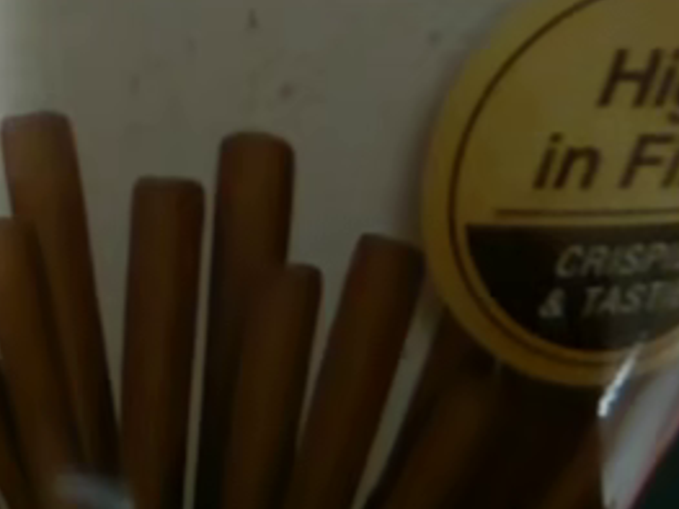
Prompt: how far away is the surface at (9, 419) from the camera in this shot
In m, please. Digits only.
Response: 0.058

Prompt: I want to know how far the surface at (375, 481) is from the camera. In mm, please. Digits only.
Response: 65

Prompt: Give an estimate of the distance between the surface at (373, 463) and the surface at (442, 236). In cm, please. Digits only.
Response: 1.9

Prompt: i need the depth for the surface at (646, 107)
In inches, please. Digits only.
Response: 2.1

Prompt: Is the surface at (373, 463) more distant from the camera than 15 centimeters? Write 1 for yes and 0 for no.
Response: 0

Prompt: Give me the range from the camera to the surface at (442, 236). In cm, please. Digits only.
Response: 5.6

